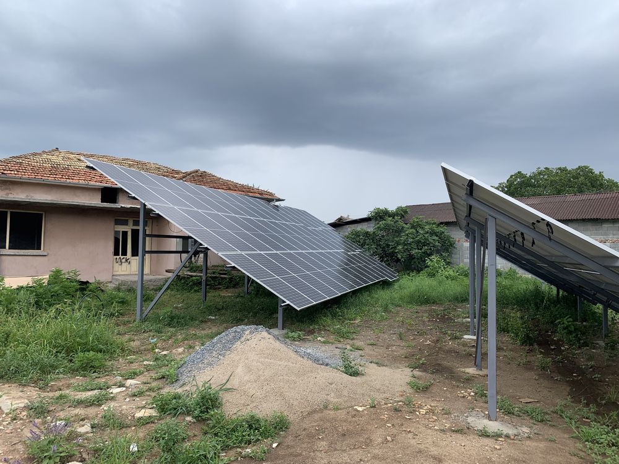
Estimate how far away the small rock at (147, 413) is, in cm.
466.8
